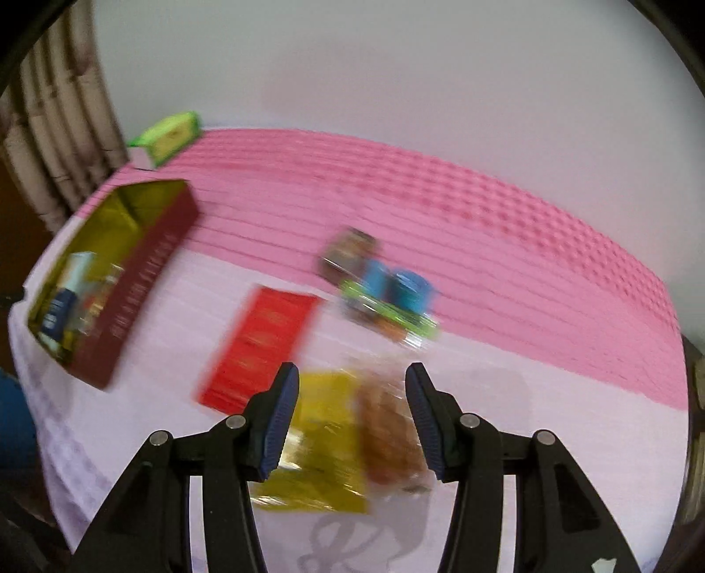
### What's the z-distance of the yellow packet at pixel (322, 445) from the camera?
About 0.144m

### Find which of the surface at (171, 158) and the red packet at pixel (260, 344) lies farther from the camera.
The surface at (171, 158)

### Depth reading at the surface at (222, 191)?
About 0.301m

